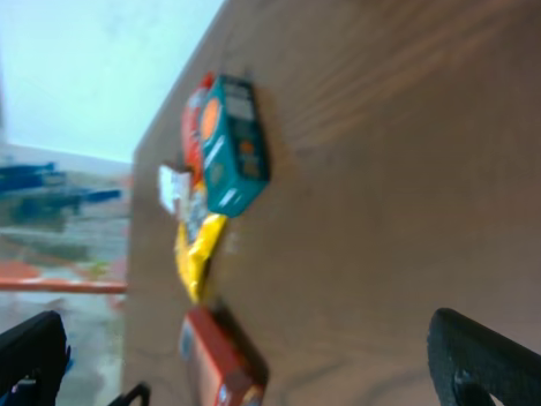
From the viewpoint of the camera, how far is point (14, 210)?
40.15 inches

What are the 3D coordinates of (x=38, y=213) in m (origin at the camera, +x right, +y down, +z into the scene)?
(-0.685, 0.032, 1.050)

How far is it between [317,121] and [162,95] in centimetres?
61.9

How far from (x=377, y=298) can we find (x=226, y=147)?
22.6cm

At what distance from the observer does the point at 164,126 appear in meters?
0.84

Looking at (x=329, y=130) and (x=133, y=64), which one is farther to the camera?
(x=133, y=64)

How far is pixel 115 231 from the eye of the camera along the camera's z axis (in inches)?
45.07

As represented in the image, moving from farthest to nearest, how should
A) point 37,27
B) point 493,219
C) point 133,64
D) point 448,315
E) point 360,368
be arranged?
1. point 133,64
2. point 37,27
3. point 360,368
4. point 493,219
5. point 448,315

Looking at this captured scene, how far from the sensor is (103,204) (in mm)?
1137

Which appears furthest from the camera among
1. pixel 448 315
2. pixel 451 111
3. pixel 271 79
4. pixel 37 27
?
pixel 37 27

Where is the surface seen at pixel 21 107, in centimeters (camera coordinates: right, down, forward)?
(-62.2, -23.8, 88.1)

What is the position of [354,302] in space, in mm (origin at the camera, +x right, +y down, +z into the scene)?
(62, 74, 282)

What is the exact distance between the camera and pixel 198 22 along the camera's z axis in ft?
2.20

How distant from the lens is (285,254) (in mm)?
366

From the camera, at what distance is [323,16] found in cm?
35.9

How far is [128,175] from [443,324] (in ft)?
3.96

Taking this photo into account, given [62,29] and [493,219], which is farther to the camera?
[62,29]

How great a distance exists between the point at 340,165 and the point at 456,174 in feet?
0.33

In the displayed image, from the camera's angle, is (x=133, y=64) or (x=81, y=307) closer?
(x=133, y=64)

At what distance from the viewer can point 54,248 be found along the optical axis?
3.476ft

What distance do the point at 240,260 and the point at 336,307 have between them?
0.17 metres

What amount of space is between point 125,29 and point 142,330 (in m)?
0.62

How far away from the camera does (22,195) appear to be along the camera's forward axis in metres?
1.03
